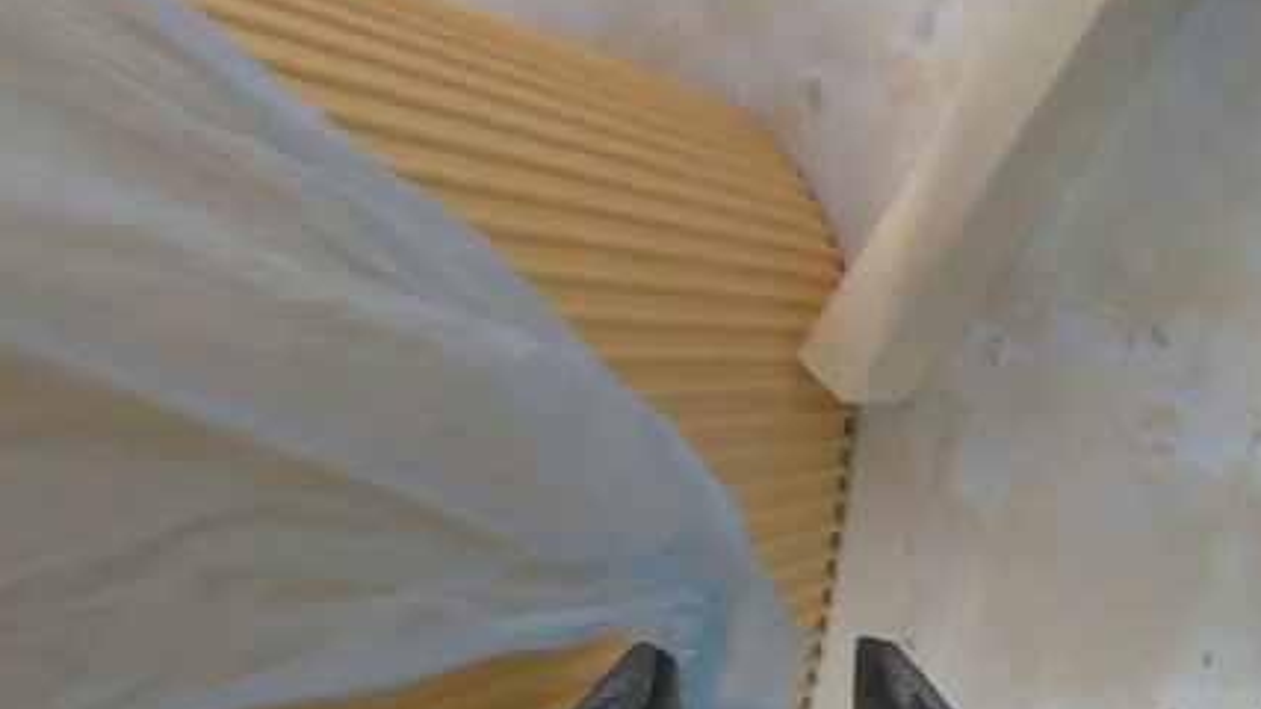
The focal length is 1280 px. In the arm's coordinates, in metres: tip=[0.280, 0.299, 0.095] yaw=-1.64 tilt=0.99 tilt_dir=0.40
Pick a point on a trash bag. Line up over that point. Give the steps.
Trash bag: pixel (90, 438)
Where the gripper would land: (1037, 607)
Gap right in the image ≈ -0.029 m
Gap up in the image ≈ 0.026 m
Image right, in the arm's axes = (cos(yaw), sin(yaw)) = (cos(-1.64), sin(-1.64)) = (-0.069, -0.998)
Image up, in the arm's axes = (-sin(yaw), cos(yaw)) = (0.998, -0.069)
Move = gap right × image right + gap up × image up = -0.029 × (-0.069, -0.998) + 0.026 × (0.998, -0.069) = (0.028, 0.027) m
Goal = tip + move = (0.280, 0.299) + (0.028, 0.027) = (0.308, 0.326) m
Length of the move = √(0.028² + 0.027²) = 0.039 m
Lined up to begin with (within 0.02 m)? 0.039 ≥ 0.02, so no
